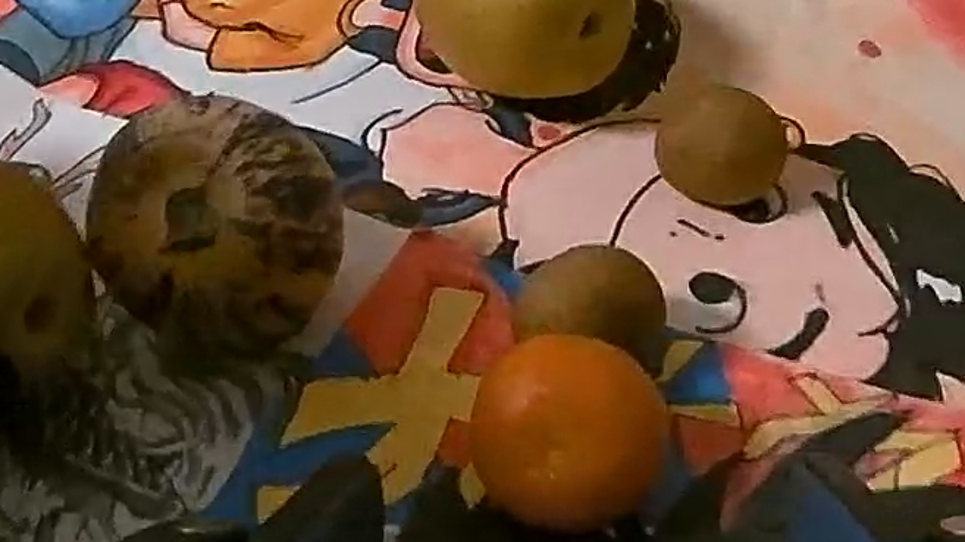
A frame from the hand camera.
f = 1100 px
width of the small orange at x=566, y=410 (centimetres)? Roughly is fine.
Best guess: 3 cm.
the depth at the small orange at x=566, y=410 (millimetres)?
The depth is 174 mm.
